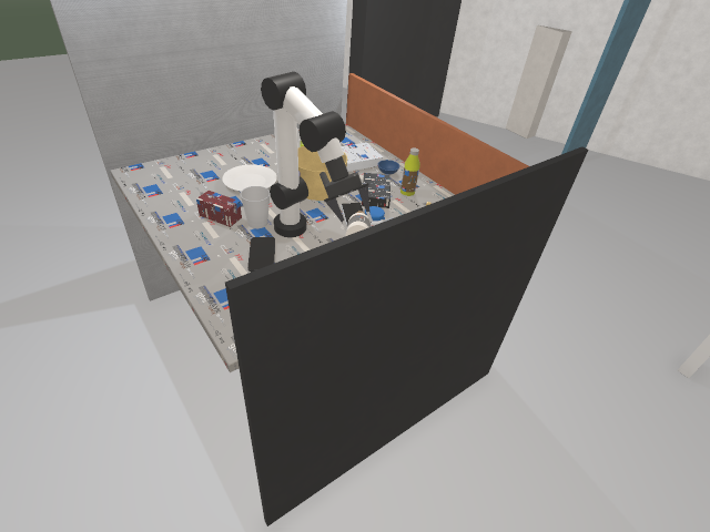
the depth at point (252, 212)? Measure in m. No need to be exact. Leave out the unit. 1.4
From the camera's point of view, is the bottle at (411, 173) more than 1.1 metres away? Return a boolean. True
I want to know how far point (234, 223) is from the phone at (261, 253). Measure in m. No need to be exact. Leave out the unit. 0.2
